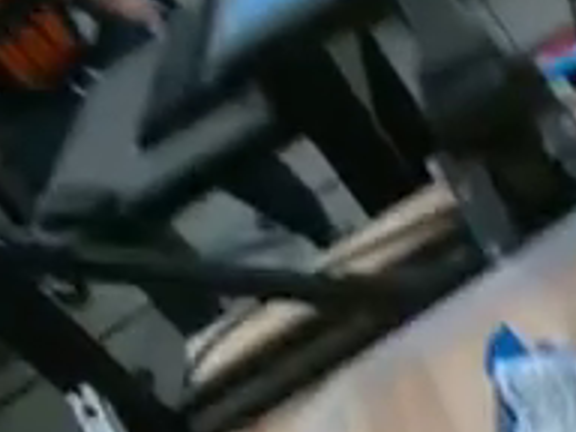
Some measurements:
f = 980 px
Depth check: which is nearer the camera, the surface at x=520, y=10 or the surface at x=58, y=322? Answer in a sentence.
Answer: The surface at x=58, y=322 is nearer.
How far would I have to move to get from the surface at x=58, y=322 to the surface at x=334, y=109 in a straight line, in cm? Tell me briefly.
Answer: Somewhere around 56 cm.
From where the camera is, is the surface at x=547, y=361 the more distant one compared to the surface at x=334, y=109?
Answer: No.
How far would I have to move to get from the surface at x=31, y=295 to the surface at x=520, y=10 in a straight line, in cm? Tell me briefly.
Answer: roughly 154 cm
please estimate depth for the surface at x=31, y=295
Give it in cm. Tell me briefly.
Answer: Roughly 80 cm from the viewpoint.
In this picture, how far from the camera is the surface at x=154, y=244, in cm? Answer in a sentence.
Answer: It's roughly 134 cm from the lens.
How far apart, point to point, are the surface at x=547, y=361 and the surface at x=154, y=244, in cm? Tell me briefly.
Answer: Around 93 cm.
